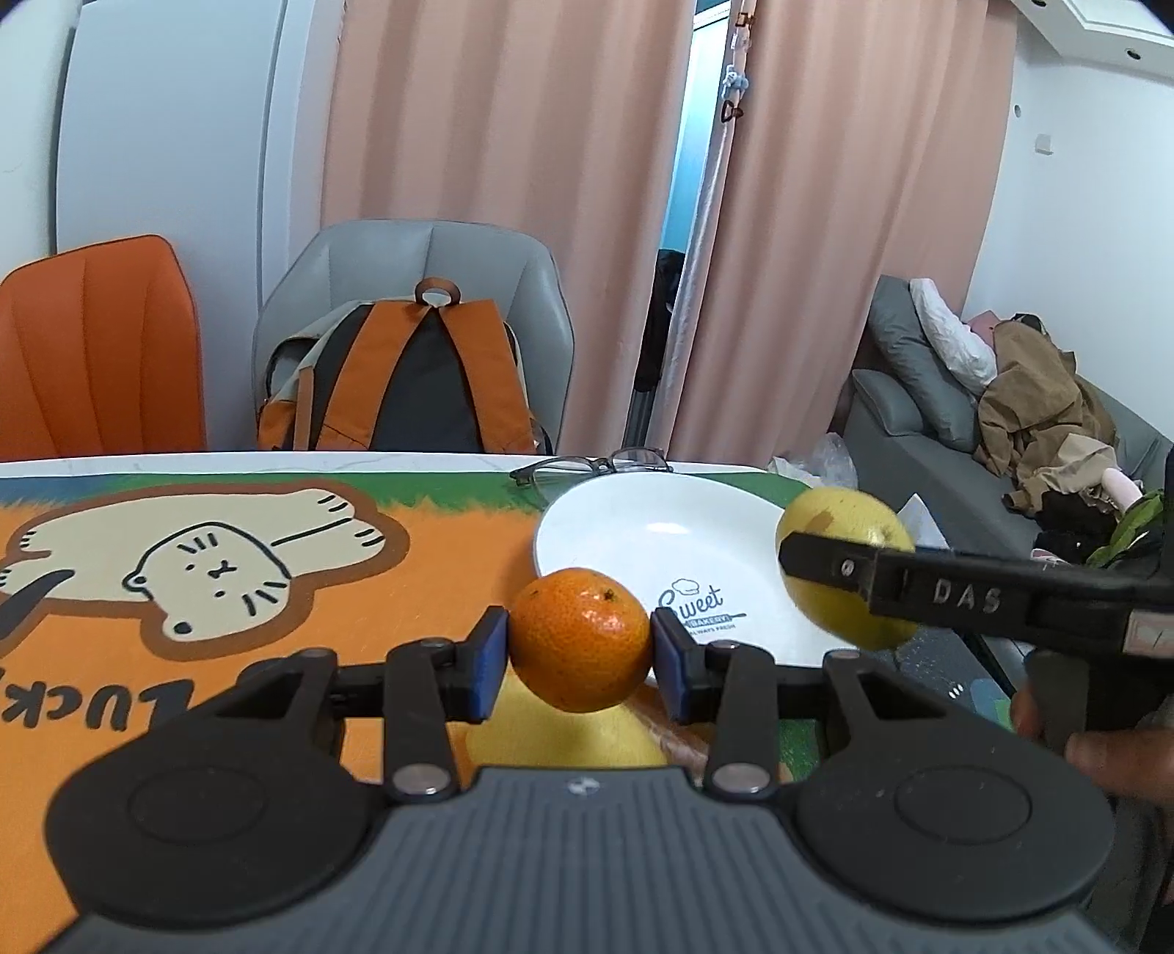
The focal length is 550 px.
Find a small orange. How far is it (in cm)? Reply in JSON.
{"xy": [580, 643], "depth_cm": 12.7}
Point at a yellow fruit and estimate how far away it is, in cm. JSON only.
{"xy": [829, 511], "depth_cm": 20.9}
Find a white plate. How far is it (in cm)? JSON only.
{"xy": [690, 544], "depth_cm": 37.5}
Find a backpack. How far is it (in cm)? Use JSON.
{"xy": [381, 376], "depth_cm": 63.4}
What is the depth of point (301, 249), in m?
0.937
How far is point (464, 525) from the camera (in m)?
0.374
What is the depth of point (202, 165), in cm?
65.7
